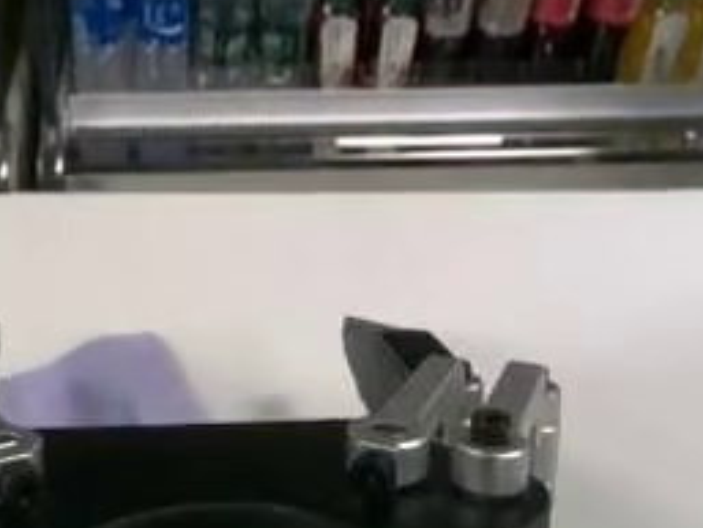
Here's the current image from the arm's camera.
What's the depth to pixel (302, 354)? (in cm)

roughly 25.4 centimetres

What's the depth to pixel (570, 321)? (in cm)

roughly 28.0 centimetres

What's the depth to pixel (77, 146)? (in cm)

roughly 109.7 centimetres

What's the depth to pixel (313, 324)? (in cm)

roughly 26.4 centimetres

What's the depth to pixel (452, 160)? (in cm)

roughly 121.1 centimetres

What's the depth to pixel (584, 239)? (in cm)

roughly 31.1 centimetres

